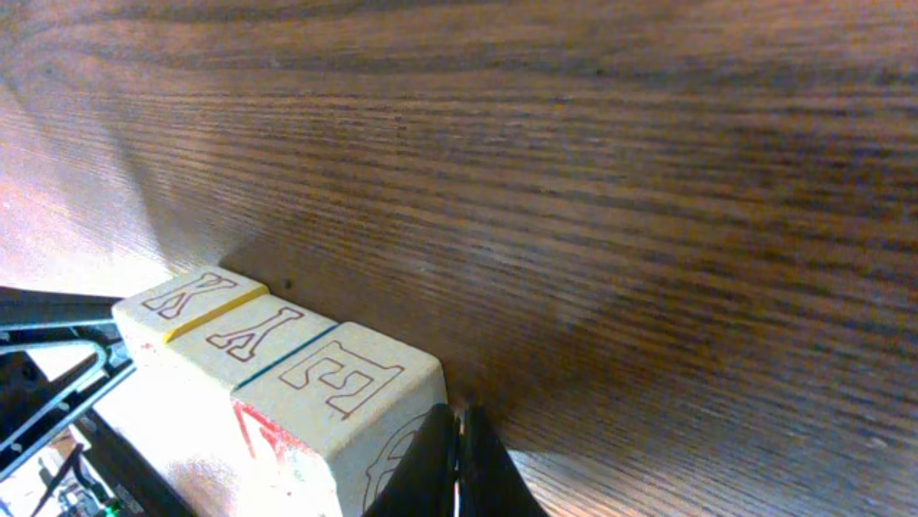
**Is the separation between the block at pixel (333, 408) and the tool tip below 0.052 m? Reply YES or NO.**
YES

